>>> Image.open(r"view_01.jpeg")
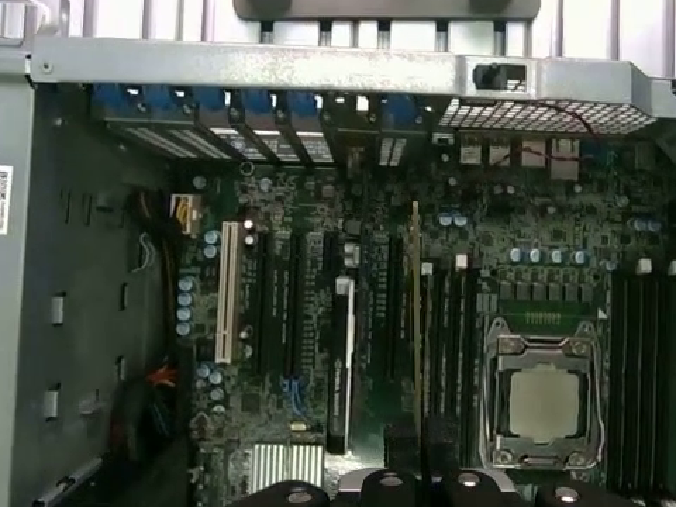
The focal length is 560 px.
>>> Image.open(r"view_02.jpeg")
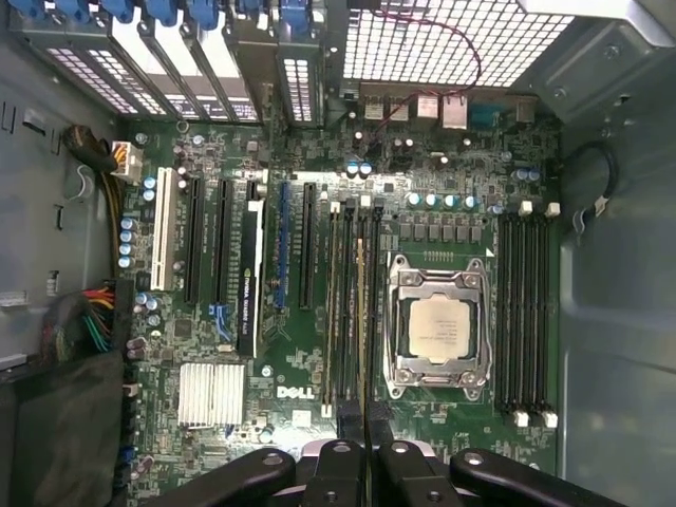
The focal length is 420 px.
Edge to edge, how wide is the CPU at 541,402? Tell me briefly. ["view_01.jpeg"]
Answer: I'd say 4.3 centimetres.
